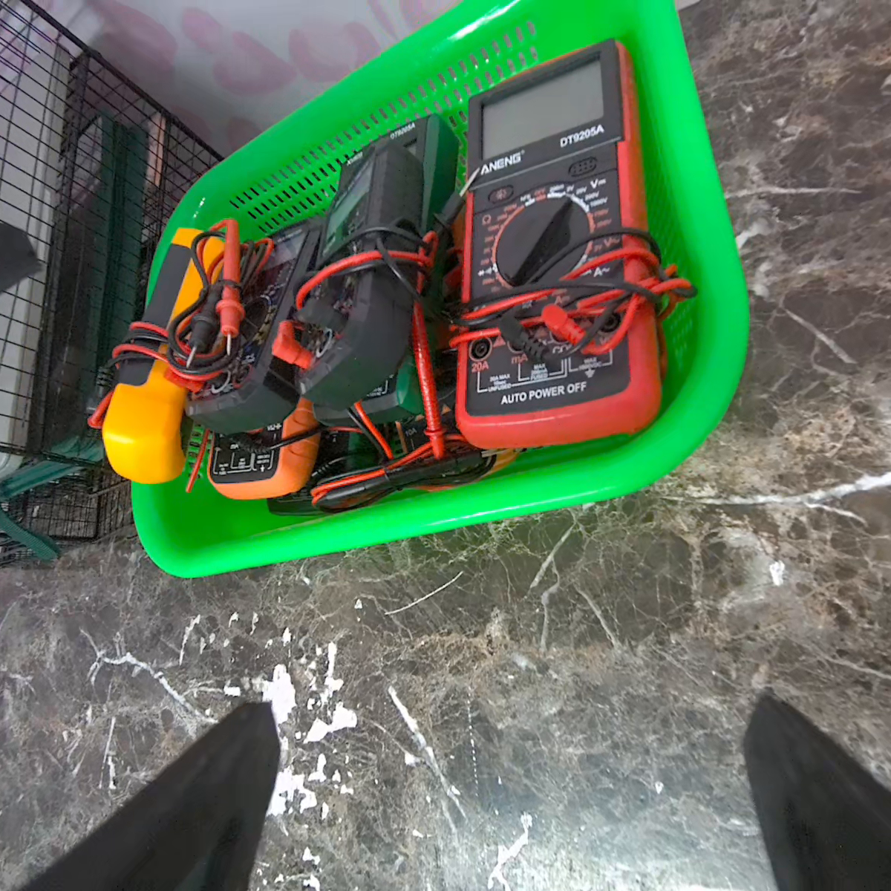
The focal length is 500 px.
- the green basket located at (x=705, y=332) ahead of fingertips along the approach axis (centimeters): 13.0
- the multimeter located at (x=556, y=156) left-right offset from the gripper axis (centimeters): 2.0 right
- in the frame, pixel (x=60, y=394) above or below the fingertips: above
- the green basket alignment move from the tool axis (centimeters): 7.5 right; 3.8 up
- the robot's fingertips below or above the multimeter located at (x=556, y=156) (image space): below
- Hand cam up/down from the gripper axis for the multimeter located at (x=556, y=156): up
